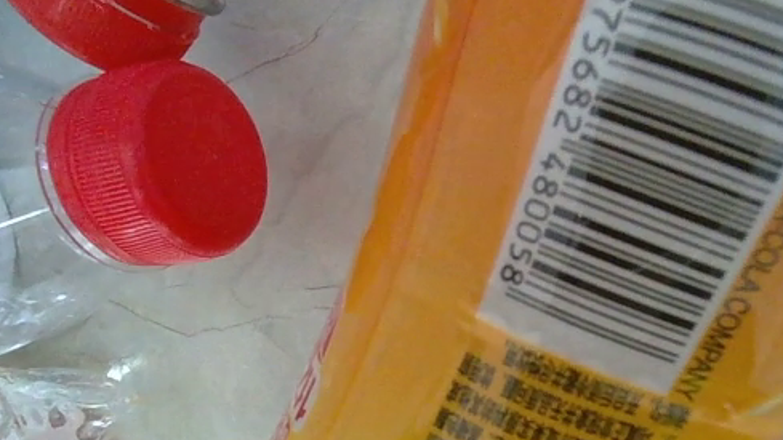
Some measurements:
(1) Is the breadth of the red cap near (156,152) smaller than 2 cm?
A. No
B. Yes
Solution: A
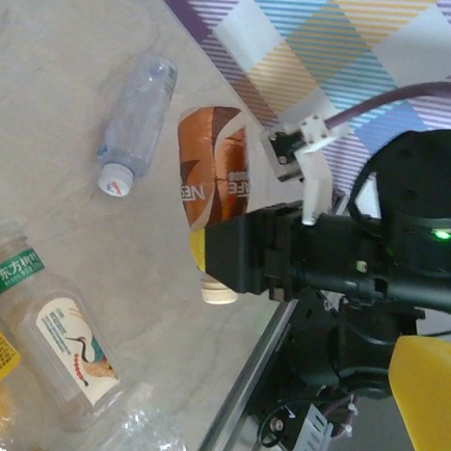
(2) Is the breadth of the white cap near (115,182) smaller than 5 cm?
A. Yes
B. No
Solution: A
